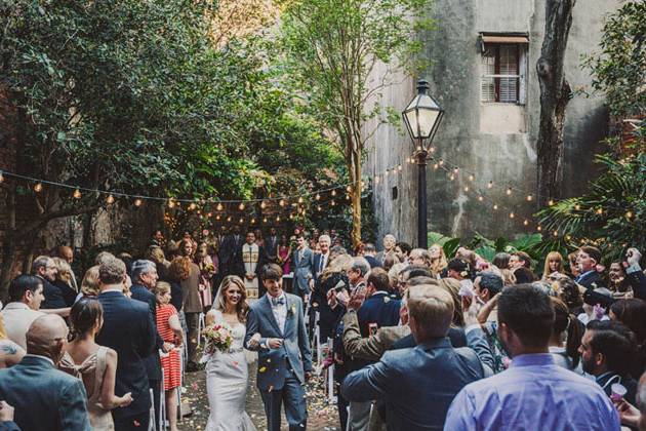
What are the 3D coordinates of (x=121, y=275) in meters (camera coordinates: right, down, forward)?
(-1.79, 0.53, 6.00)

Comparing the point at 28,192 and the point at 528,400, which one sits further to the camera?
the point at 28,192

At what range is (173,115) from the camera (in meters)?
11.8

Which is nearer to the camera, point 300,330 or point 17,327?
point 17,327

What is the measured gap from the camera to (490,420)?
275 cm

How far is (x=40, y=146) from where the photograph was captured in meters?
11.3

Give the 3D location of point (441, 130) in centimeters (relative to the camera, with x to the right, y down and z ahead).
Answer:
(308, -220, 1756)

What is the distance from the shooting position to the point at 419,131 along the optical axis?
1003cm

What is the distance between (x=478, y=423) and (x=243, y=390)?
4.66 m

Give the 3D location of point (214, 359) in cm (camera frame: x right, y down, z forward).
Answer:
(-114, 152, 711)

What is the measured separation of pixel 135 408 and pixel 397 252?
6.58m

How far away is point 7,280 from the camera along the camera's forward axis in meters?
11.1

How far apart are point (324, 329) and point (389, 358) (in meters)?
5.67

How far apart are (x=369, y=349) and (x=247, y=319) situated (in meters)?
2.62

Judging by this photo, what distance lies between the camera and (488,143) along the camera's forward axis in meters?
17.6

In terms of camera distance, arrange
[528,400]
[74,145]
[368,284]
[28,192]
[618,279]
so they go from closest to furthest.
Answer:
[528,400] → [368,284] → [618,279] → [74,145] → [28,192]

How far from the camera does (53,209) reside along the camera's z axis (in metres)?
11.4

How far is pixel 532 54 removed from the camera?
17.6m

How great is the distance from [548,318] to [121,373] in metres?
4.18

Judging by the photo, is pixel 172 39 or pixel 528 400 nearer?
pixel 528 400

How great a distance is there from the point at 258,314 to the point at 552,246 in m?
9.28

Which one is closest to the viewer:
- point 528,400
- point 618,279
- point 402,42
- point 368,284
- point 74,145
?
point 528,400

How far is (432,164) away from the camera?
57.6ft
